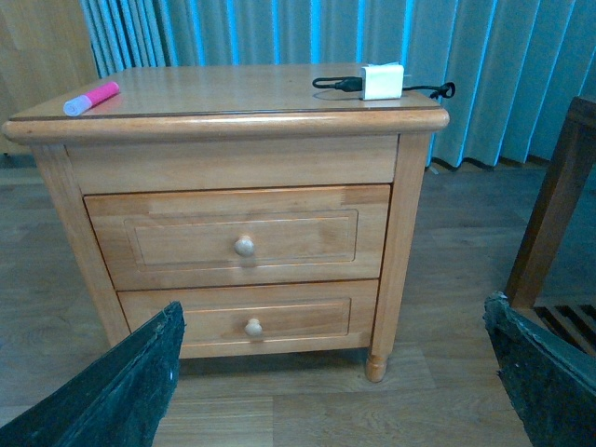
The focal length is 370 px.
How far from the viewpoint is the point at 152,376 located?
80 millimetres

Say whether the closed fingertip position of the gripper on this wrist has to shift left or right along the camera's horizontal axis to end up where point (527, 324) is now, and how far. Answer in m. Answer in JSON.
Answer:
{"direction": "right", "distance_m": 0.046}

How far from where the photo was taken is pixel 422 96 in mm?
460

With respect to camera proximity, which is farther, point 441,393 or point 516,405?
point 441,393

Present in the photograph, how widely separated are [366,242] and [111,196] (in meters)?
0.325

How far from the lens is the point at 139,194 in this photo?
44.3 cm

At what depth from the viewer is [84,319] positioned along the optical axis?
0.848m

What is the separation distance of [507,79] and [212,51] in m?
1.157

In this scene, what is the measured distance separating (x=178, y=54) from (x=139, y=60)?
13.2cm

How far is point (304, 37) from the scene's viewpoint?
1338 millimetres

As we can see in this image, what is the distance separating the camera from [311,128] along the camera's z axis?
15.94 inches

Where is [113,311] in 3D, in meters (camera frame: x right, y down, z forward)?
(-0.270, 0.122, 0.536)

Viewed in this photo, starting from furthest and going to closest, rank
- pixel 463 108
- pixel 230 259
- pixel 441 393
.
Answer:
pixel 463 108
pixel 441 393
pixel 230 259

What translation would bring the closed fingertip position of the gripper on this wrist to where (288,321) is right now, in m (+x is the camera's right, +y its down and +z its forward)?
(-0.024, 0.123, 0.474)

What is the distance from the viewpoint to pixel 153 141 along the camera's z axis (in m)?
0.403

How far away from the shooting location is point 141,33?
120.8cm

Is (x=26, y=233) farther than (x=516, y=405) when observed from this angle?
Yes

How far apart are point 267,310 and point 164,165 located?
26.0 centimetres

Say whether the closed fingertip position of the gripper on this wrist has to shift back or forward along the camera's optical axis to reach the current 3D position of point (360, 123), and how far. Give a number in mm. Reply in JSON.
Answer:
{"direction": "forward", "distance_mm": 307}

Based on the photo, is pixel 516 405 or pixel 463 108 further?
pixel 463 108

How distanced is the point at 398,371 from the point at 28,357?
29.62 inches

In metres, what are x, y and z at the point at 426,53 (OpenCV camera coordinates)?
(0.502, -0.683, 1.440)

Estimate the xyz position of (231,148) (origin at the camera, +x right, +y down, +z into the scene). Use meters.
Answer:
(-0.076, -0.090, 0.418)

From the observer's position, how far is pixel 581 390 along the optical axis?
0.070 metres

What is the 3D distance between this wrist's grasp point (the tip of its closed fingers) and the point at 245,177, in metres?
0.354

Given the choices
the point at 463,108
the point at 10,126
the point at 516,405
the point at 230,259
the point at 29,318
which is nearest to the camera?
the point at 516,405

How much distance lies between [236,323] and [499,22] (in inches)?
60.33
